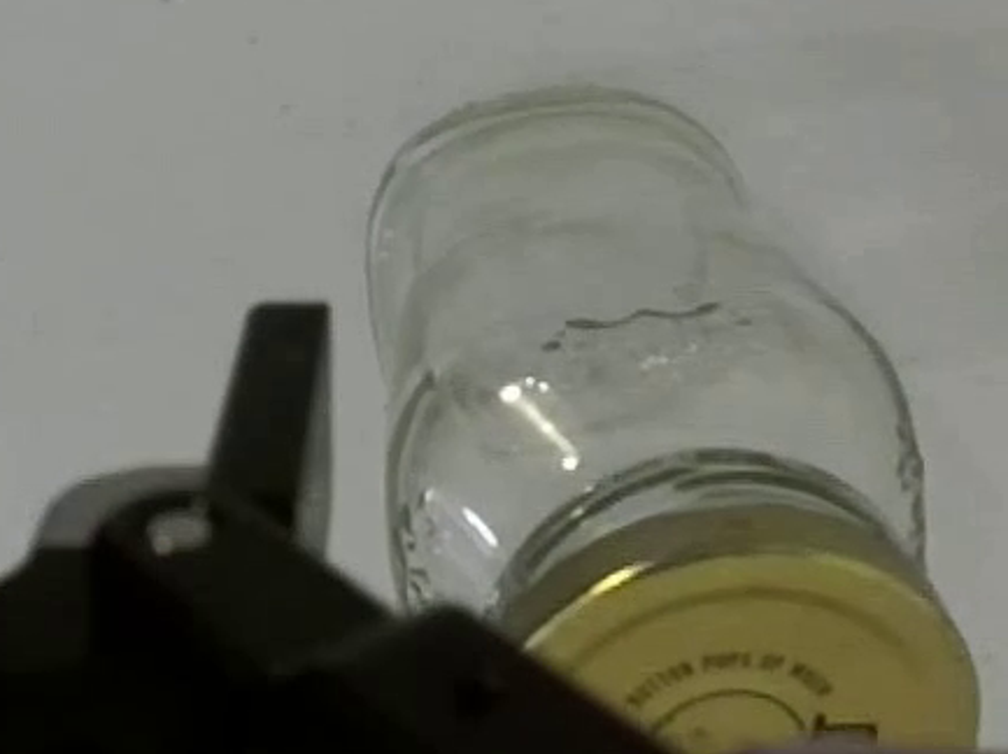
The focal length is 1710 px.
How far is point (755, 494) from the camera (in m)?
0.220
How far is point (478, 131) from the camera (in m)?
0.362
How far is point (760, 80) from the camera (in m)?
0.375
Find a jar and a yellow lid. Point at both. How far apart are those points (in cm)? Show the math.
Jar: at (650, 436), depth ≈ 23.1 cm
Yellow lid: at (743, 622), depth ≈ 21.1 cm
Offset in the image plane ≈ 2.2 cm
Depth offset = 23.1 − 21.1 = 2.0 cm
Distance = √(offset in the image plane² + depth offset²) = √(2.2² + 2.0²) = 3.0 cm
